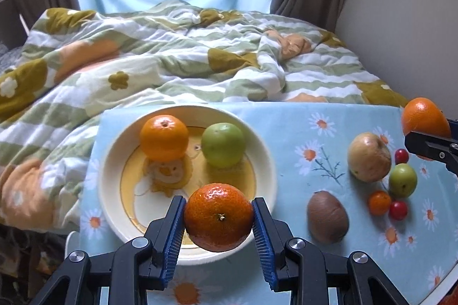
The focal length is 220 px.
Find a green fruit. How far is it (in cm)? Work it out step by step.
Pixel: (223, 144)
Endpoints: (223, 123), (223, 169)
Size in pixels = 169 − 123 = 46 px
Physical size ≈ 5.2 cm
Depth = focal length × physical size ÷ size in pixels = 220 × 5.2 ÷ 46 = 24.9 cm
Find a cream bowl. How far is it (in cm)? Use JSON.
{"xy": [108, 175], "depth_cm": 22.2}
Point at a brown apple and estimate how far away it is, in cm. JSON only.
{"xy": [369, 157], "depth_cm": 23.2}
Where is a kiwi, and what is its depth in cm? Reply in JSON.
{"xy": [327, 222], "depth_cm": 20.2}
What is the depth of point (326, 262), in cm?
6.6
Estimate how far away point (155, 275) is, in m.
0.062
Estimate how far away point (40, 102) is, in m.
0.492
